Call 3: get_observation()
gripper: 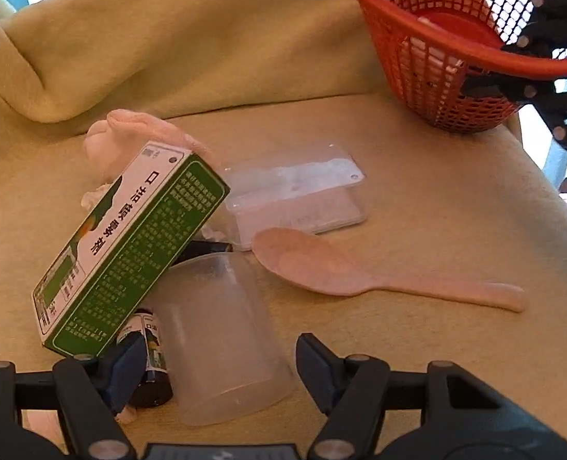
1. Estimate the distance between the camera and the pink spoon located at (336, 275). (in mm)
Around 194 millimeters.
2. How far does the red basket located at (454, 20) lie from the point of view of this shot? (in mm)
The camera is 335 millimeters from the red basket located at (454, 20).
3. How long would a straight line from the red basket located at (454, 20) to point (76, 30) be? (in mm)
About 398 millimeters.
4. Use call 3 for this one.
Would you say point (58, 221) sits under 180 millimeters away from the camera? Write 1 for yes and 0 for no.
0
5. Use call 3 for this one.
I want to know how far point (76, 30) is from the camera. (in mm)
Depth: 327 millimeters.
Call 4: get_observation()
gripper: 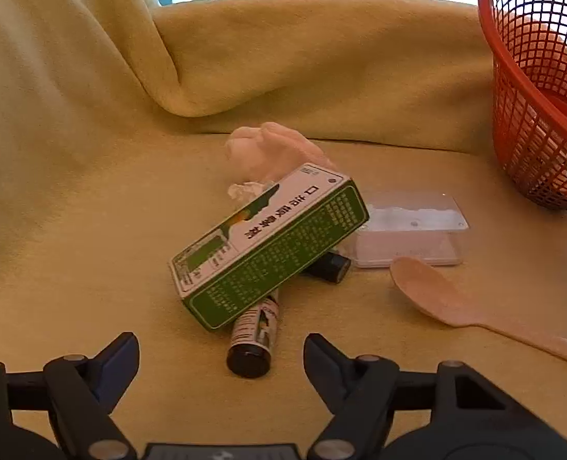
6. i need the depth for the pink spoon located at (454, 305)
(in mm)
Roughly 225 millimeters.
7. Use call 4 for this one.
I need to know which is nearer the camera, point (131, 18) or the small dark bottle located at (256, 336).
The small dark bottle located at (256, 336) sits closer.
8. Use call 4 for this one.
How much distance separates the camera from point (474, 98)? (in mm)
I'd estimate 373 millimeters.
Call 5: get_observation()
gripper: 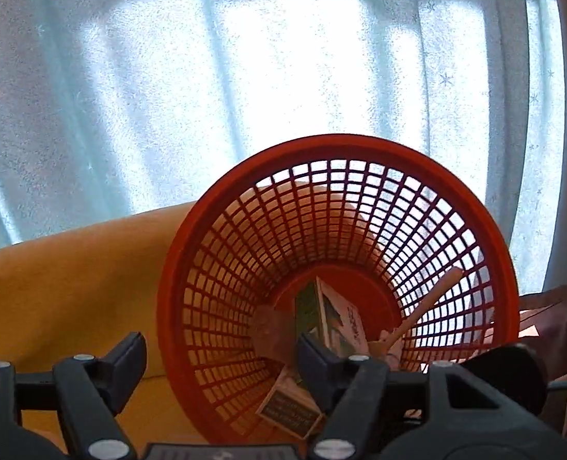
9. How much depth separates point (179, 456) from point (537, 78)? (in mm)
522 millimeters more distance.
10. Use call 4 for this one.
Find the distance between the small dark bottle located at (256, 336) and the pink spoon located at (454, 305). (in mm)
Around 127 millimeters, point to point.
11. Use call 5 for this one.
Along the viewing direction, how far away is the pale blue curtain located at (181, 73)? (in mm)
About 467 millimeters from the camera.
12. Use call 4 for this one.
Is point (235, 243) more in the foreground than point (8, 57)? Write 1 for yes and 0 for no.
1
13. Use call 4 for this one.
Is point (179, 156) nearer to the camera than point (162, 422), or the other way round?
Looks like point (162, 422).
